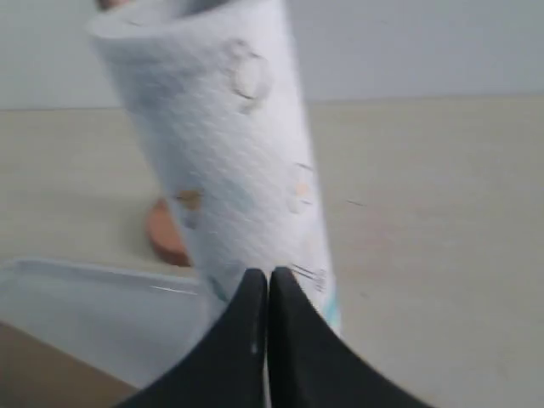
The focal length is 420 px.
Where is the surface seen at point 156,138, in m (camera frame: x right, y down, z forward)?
(-0.047, -0.020, 0.173)

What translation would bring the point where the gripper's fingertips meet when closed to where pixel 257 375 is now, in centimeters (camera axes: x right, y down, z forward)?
(-0.2, -0.1, -5.2)

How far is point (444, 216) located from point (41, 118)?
75.7cm

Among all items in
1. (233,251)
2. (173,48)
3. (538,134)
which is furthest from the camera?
(538,134)

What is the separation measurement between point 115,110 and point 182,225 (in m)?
0.646

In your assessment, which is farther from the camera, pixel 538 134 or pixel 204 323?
pixel 538 134

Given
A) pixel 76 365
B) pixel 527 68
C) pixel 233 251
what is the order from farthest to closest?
1. pixel 527 68
2. pixel 76 365
3. pixel 233 251

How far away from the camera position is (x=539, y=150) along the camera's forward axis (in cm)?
44.9

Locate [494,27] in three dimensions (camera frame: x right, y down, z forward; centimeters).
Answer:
(27.1, -19.2, 51.2)

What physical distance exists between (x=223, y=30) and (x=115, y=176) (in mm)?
481

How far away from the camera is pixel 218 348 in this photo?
0.249 ft

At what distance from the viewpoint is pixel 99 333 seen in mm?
363

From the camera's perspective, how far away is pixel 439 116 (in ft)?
1.778

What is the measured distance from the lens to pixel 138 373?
12.77 inches

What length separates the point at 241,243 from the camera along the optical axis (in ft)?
0.656

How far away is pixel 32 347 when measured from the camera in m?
0.351

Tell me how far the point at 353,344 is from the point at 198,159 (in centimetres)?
21.0

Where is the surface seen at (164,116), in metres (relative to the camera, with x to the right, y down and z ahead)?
(-0.041, -0.027, 0.163)

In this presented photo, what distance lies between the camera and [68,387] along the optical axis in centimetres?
31.3

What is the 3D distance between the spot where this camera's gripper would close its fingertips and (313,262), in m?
0.105

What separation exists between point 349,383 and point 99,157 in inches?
25.18

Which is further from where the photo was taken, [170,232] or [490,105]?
[490,105]

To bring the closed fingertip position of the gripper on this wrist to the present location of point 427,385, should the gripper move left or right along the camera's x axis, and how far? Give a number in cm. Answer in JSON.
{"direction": "right", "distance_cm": 10.4}

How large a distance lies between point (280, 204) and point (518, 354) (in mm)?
213

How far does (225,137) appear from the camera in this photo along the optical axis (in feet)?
0.551

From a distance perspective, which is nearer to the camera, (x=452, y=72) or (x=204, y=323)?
(x=204, y=323)

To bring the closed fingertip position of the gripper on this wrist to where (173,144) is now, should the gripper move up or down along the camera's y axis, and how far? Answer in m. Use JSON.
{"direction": "up", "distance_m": 0.049}
